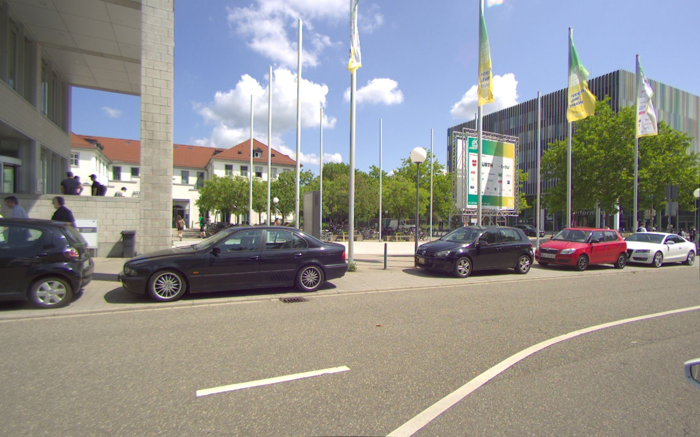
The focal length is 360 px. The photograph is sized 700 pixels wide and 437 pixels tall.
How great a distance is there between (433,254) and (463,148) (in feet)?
22.6

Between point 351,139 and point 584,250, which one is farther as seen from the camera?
point 584,250

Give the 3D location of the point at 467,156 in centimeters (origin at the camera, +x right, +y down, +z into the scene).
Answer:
(501, -269, 1562)

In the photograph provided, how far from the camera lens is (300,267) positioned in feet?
25.8

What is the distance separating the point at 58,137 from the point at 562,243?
24.9 meters

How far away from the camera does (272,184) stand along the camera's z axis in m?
32.3

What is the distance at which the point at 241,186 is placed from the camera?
28.0 metres

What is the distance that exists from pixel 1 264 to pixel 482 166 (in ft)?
51.4

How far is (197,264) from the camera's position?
6.92 m

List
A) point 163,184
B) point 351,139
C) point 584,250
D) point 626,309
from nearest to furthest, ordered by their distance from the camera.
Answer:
point 626,309 → point 163,184 → point 351,139 → point 584,250

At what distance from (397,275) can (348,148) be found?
13.2 feet

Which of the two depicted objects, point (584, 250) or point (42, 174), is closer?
point (584, 250)

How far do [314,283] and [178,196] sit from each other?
149 feet

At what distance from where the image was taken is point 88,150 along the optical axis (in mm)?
52025

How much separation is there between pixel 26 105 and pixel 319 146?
17.1 meters

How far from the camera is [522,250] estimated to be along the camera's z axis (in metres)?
12.0

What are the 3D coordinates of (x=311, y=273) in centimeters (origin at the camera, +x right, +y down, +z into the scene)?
(-91, 113, 805)

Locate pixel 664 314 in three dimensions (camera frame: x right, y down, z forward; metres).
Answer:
(5.29, 1.53, 6.09)

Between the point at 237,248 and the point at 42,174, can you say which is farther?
the point at 42,174

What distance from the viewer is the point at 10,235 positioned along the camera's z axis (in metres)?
6.82

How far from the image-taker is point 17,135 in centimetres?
1548

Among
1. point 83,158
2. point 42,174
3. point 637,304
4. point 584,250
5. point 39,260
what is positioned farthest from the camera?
point 83,158

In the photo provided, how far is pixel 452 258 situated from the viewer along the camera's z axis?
10.4m
